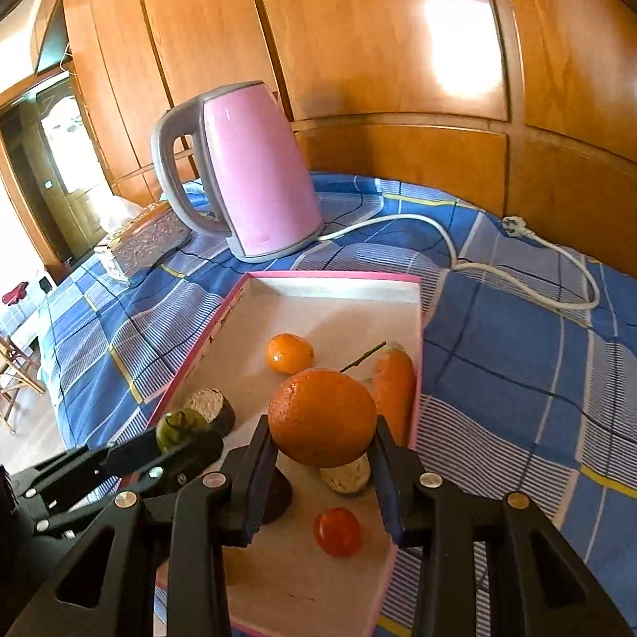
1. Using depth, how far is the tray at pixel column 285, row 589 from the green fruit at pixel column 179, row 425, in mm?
118 mm
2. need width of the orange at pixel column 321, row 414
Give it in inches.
1.5 in
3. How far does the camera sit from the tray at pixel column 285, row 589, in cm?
13.6 cm
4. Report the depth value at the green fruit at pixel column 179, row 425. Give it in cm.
14.6 cm
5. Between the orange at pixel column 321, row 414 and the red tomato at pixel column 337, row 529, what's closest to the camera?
the orange
